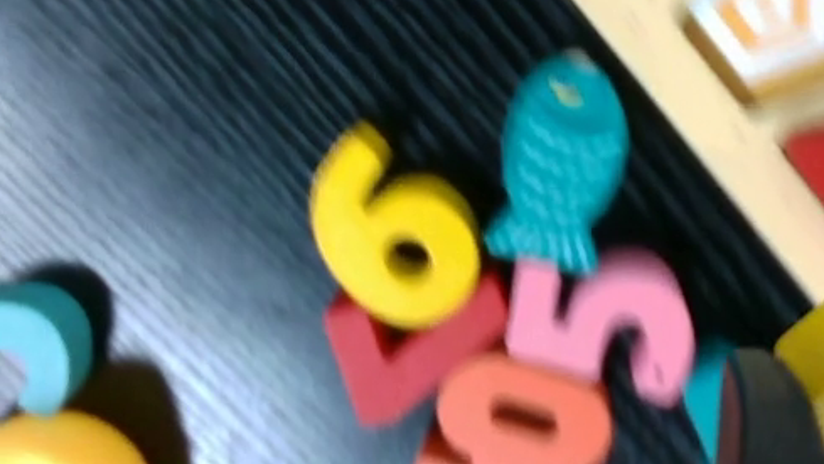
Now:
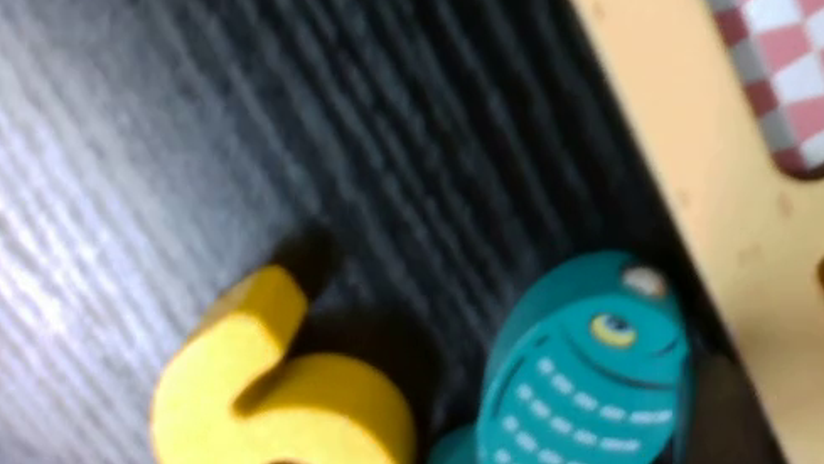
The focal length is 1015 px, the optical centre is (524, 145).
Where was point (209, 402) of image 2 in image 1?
[346, 208]
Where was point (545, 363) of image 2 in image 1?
[535, 127]
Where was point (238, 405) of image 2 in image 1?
[363, 207]
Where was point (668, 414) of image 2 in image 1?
[617, 147]
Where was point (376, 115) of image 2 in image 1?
[400, 10]
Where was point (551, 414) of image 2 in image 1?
[548, 162]
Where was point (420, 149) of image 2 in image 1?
[431, 24]
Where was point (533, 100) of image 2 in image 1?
out of view
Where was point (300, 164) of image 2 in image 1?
[362, 54]
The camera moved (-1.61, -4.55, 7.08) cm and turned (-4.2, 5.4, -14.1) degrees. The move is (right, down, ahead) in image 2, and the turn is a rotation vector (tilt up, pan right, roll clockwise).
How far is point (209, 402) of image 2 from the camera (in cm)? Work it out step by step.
Match in image 1: (346, 208)
Lens distortion: small
Corrected for the turn = (346, 208) rotated by (4.2, -5.4, 14.1) degrees = (245, 77)
Parallax in y = 77 - 402 = -325 px
Pixels from centre = 77 - 145 = -68 px
Depth = (focal length × move down - pixels from centre × move ahead) / parallax = (1015 × (-4.55) - (-68) × 7.08) / (-325) = (-4618.25 - (-481.44)) / (-325) = -4136.81 / (-325) = 12.7 cm
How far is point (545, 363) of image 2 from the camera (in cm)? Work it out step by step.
Match in image 1: (535, 127)
Lens distortion: small
Corrected for the turn = (535, 127) rotated by (4.2, -5.4, 14.1) degrees = (453, 44)
Parallax in y = 44 - 363 = -319 px
Pixels from centre = 44 - 145 = -101 px
Depth = (focal length × move down - pixels from centre × move ahead) / parallax = (1015 × (-4.55) - (-101) × 7.08) / (-319) = (-4618.25 - (-715.08)) / (-319) = -3903.17 / (-319) = 12.2 cm
